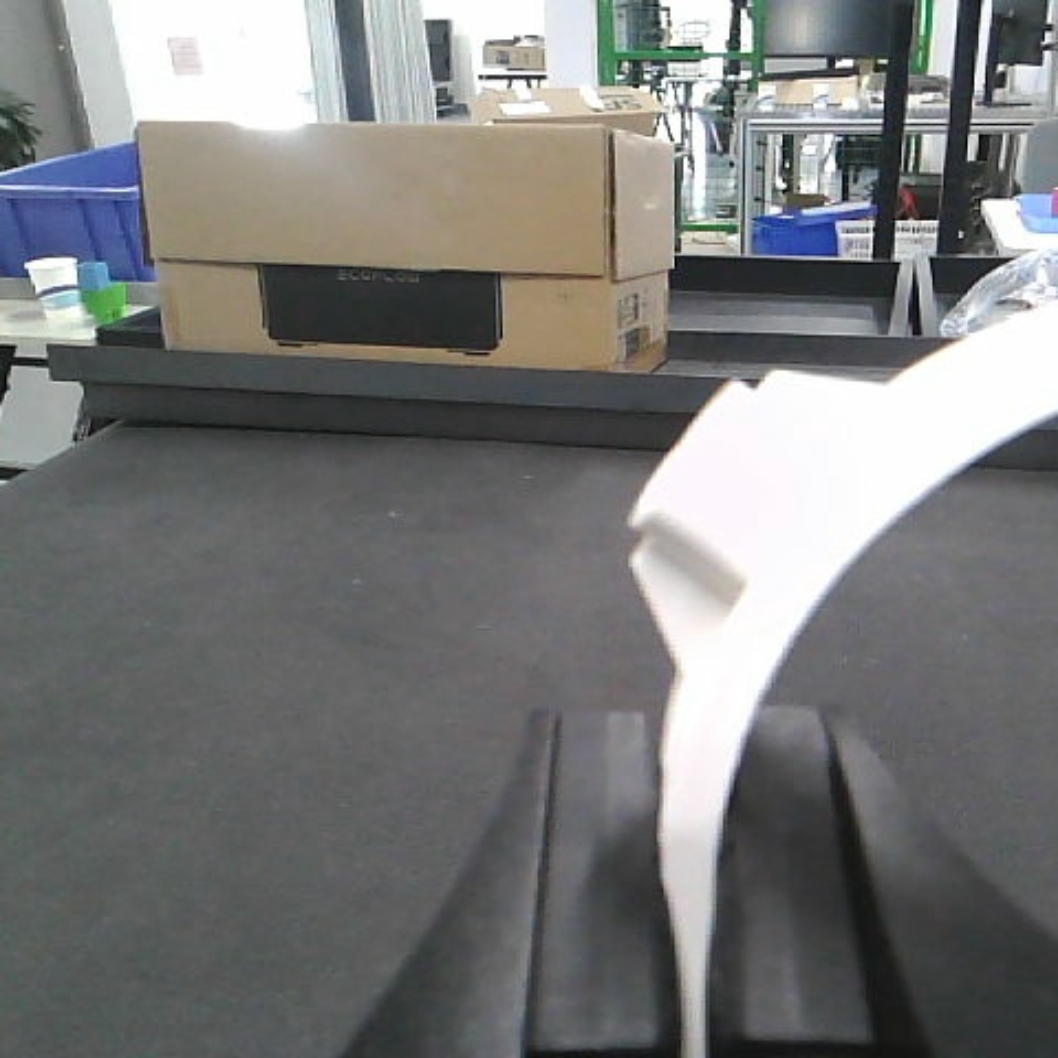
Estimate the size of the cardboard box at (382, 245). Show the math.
Real size ≈ 50.5 cm
Edge pixels: (152, 243), (672, 248)
Size in pixels = √((672 - 152)² + (248 - 243)²) = 520 px
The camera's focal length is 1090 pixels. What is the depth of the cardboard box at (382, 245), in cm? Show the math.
Depth = focal length × real size / size in pixels = 1090 × 50.5 / 520 = 105.9 cm
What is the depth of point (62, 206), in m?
1.685
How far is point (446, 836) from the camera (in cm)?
56.5
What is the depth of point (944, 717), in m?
0.647
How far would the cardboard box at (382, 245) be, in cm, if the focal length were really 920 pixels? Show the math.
Depth = focal length × real size / size in pixels = 920 × 50.5 / 520 = 89.3 cm
